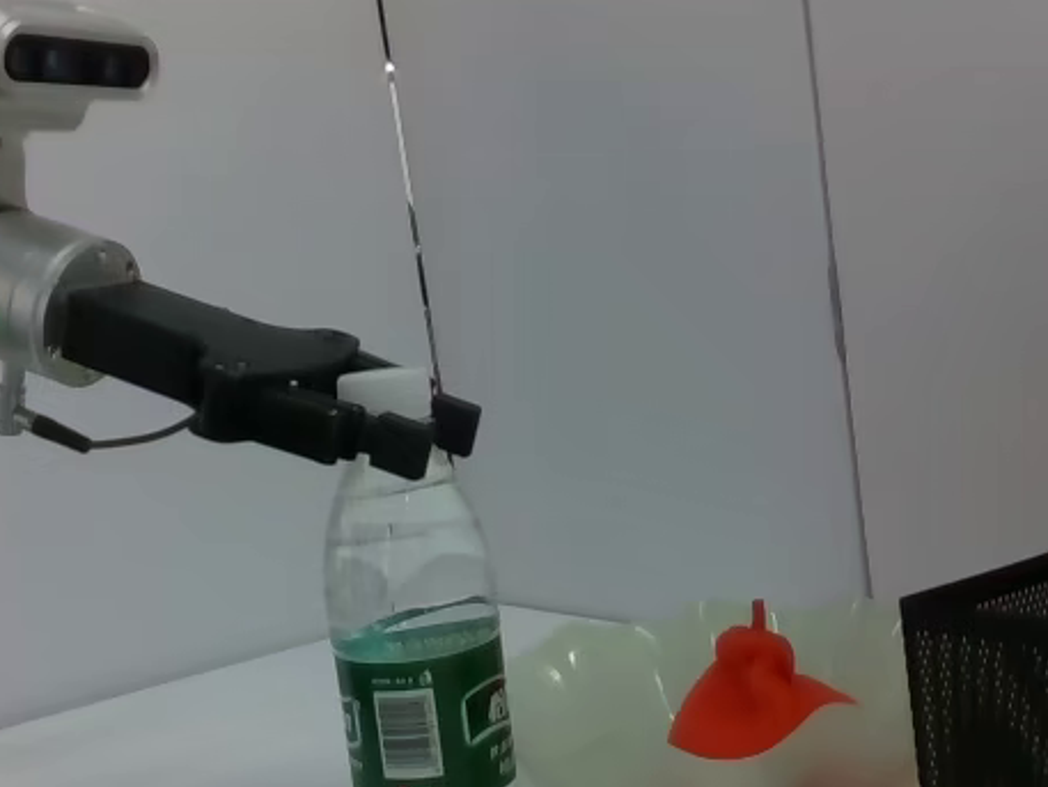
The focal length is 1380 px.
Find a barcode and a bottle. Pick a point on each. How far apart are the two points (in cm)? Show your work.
Barcode: pixel (402, 714), depth ≈ 46.5 cm
Bottle: pixel (407, 577), depth ≈ 46.3 cm
Difference in the image plane ≈ 4.6 cm
Depth difference = 46.5 − 46.3 = 0.2 cm
Total distance = √(difference in the image plane² + depth difference²) = √(4.6² + 0.2²) = 4.6 cm
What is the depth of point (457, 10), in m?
0.95
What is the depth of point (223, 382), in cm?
45.5
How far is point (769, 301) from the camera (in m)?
0.76
